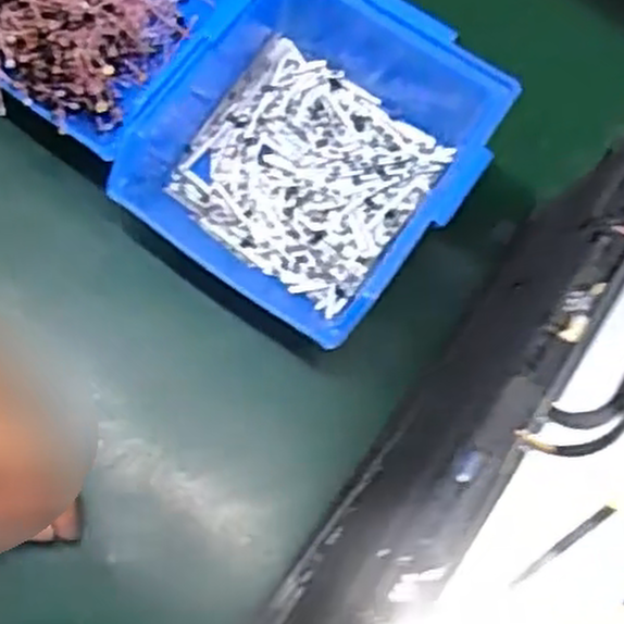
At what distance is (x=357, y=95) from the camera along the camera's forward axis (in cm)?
42.3

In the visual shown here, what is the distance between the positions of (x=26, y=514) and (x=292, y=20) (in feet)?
0.861

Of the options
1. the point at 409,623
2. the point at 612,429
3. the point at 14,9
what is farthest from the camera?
the point at 14,9

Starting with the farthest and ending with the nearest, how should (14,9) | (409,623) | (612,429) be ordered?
(14,9), (612,429), (409,623)

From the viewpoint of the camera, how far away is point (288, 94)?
0.416 m

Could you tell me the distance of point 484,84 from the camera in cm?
38.1

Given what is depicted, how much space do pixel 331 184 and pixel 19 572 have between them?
0.227m

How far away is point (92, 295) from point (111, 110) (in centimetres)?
8.9

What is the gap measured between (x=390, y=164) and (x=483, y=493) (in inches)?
8.67

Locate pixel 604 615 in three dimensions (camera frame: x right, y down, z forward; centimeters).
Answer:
(7.2, 7.6, 22.5)

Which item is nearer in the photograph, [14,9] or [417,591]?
[417,591]

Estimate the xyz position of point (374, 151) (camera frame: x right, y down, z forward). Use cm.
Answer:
(2.8, -7.7, 41.4)

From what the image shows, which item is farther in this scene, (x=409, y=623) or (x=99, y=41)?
(x=99, y=41)

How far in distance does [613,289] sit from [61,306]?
0.822 feet

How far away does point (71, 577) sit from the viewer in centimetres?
35.3

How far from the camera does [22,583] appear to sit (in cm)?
35.1

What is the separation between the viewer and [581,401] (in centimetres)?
23.8

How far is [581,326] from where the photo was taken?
24.2cm

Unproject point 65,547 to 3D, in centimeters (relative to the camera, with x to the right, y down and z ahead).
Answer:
(-10.8, 10.3, 35.5)

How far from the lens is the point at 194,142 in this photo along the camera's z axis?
40.5 centimetres

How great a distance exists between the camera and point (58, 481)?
1.101 ft

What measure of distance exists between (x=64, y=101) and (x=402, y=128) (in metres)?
0.163
